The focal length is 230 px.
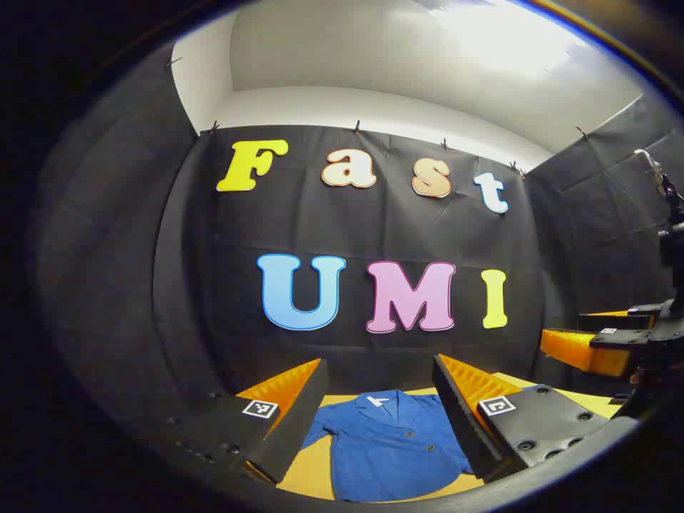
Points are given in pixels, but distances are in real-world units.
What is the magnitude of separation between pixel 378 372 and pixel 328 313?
0.37 m

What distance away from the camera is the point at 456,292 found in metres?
0.88

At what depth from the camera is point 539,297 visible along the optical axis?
0.83 meters

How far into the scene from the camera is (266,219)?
0.93m

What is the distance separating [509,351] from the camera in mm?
814

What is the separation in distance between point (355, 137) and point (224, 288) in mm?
1006

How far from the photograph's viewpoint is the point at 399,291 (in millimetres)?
888

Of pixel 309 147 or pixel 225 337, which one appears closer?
pixel 225 337

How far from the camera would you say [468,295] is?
872mm

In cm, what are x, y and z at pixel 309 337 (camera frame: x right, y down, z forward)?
(-13.8, 36.2, 85.1)

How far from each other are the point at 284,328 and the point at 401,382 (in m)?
0.57

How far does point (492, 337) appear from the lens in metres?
0.84

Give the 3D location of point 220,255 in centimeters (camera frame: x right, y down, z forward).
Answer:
(-53.0, -0.8, 88.9)

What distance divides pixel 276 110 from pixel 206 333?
1496mm

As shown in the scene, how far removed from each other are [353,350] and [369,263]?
41.1 cm

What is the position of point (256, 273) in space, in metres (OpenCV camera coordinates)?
(-0.354, 0.075, 0.885)

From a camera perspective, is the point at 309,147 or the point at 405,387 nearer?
the point at 405,387

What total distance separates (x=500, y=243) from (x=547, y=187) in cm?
56.4

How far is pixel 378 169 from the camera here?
38.13 inches

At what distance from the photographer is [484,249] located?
2.938 feet
